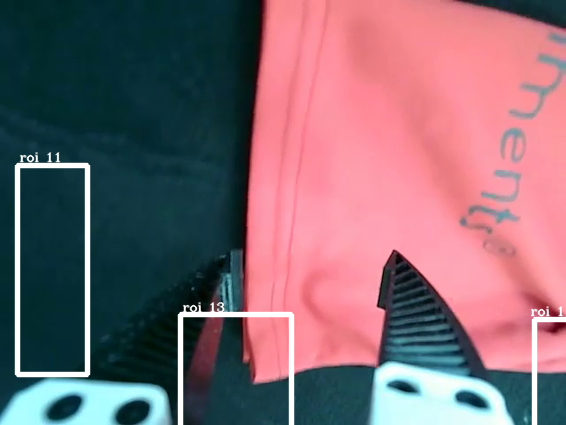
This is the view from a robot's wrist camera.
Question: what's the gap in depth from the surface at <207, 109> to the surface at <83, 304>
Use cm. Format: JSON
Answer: {"value_cm": 2.8}

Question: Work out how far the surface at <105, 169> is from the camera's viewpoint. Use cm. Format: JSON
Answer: {"value_cm": 15.1}

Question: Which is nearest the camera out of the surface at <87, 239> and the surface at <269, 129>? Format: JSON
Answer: {"value": "surface at <269, 129>"}

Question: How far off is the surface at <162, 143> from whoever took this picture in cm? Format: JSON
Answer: {"value_cm": 14.8}

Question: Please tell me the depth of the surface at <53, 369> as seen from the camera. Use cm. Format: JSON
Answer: {"value_cm": 18.4}

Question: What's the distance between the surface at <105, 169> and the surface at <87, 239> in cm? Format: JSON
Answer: {"value_cm": 3.1}

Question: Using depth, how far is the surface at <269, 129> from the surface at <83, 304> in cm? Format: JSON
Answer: {"value_cm": 11.0}

